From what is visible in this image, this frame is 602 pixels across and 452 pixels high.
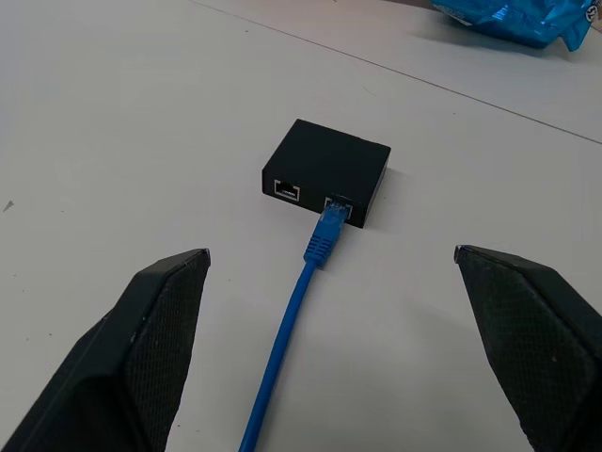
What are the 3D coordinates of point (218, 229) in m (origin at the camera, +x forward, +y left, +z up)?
(0.184, 0.038, -0.002)

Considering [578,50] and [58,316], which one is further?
[578,50]

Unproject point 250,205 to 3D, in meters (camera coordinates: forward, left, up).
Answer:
(0.194, 0.024, 0.010)

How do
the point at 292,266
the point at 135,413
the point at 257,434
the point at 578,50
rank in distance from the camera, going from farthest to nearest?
1. the point at 578,50
2. the point at 292,266
3. the point at 257,434
4. the point at 135,413

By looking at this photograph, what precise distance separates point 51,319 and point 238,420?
0.091 m

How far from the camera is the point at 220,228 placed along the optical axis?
185mm

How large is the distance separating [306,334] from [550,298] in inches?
3.77

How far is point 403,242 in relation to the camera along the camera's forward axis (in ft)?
0.595

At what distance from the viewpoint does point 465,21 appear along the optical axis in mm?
302

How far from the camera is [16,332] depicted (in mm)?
149

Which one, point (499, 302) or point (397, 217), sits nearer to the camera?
point (499, 302)

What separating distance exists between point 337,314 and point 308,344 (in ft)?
0.060

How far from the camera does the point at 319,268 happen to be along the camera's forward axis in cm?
16.9

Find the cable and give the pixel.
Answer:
(283, 340)

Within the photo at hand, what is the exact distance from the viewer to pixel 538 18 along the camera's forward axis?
11.51 inches

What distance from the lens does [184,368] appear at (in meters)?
0.082

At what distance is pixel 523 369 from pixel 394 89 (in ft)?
0.761

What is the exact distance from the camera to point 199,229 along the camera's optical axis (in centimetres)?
18.4
